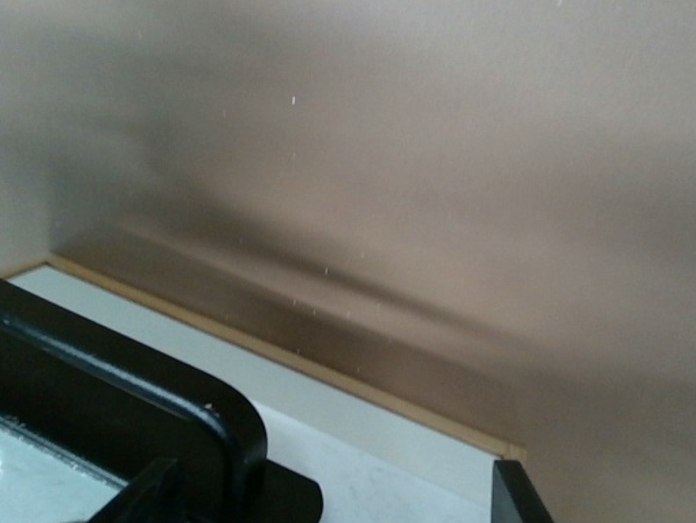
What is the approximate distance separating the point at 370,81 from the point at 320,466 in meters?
0.168

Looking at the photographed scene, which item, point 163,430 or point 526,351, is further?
point 526,351

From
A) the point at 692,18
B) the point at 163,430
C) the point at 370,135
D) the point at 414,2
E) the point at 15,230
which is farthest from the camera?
the point at 15,230

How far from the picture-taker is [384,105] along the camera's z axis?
246 mm

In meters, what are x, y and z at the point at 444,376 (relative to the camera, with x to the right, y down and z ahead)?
(0.053, 0.063, 0.285)

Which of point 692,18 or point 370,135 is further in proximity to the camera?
point 370,135

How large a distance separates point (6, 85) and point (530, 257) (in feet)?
1.055

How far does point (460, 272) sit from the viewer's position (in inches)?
10.27

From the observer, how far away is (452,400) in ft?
0.948

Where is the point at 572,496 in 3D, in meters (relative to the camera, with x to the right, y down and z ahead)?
(0.125, 0.131, 0.282)

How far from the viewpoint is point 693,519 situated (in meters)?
0.259

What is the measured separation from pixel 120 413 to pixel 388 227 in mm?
154

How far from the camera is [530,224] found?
9.43 inches

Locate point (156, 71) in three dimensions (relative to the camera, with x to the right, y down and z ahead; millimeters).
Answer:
(-101, -100, 287)

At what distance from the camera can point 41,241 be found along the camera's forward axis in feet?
1.217

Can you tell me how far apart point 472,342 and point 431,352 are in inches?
0.95

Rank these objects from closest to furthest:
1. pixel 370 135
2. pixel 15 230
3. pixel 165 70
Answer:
pixel 370 135 < pixel 165 70 < pixel 15 230

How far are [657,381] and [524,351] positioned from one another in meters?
0.063

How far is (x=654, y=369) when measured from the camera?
0.241m

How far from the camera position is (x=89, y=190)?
33.6 cm

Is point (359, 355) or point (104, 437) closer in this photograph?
point (104, 437)

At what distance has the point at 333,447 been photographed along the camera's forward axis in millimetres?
200

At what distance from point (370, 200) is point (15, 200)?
0.255 meters
